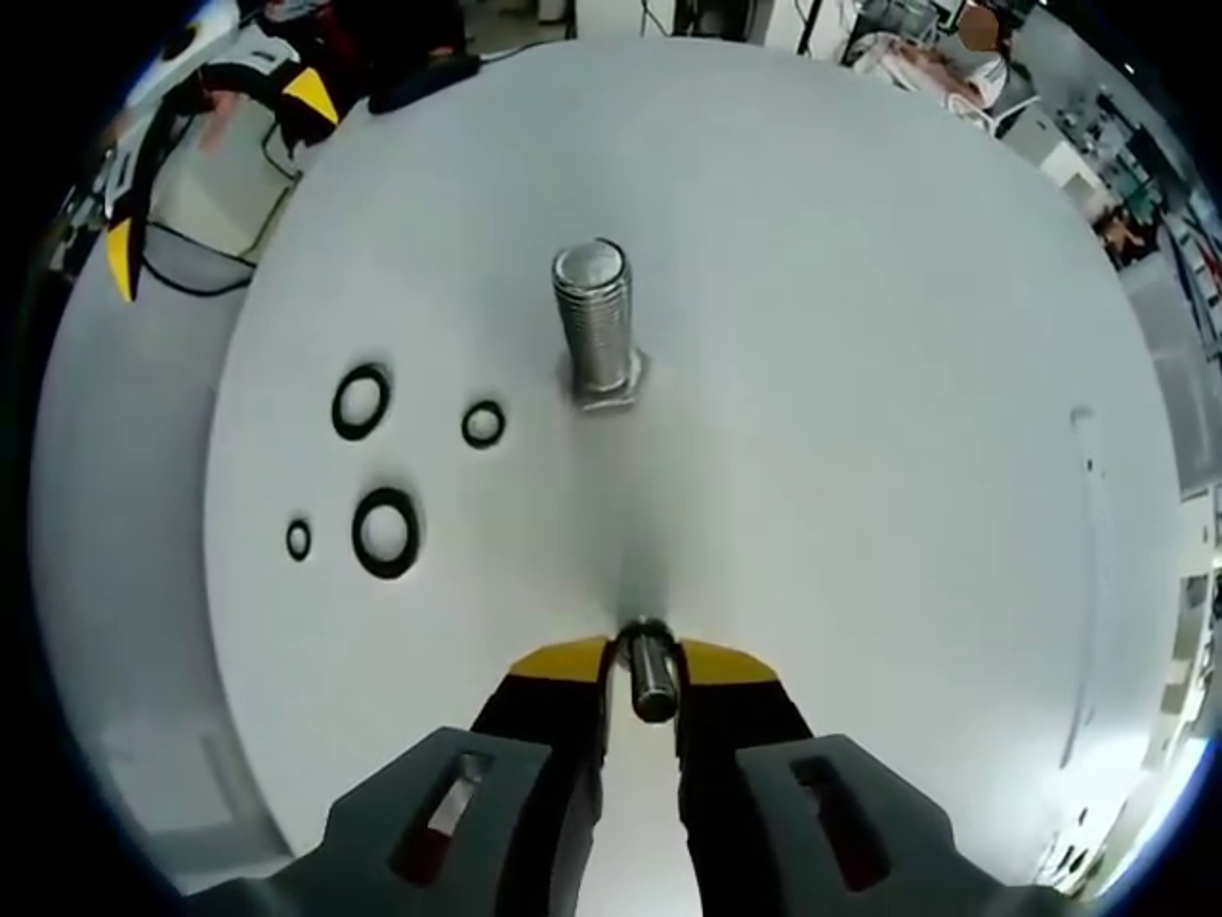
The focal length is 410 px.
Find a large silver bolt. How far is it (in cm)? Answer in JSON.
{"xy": [592, 272], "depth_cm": 8.5}
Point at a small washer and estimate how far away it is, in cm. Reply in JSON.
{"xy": [350, 430], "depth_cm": 14.5}
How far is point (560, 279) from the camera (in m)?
0.086
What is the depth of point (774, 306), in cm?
15.9
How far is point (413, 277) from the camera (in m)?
0.162
